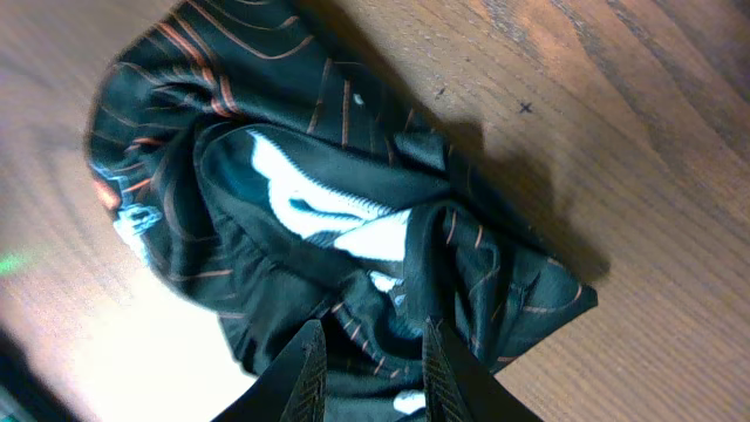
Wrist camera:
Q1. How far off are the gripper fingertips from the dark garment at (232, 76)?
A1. 0.121 metres away.

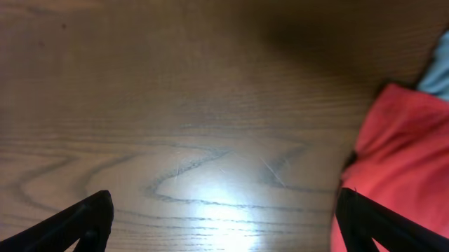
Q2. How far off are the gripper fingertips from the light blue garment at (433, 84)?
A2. 0.235 metres away.

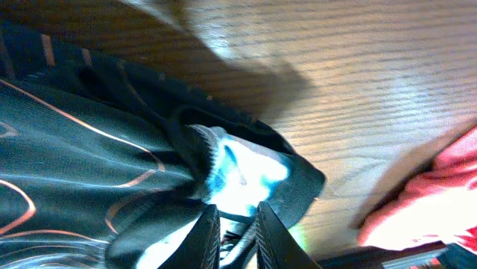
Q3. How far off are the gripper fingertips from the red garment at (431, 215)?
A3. 0.226 metres away.

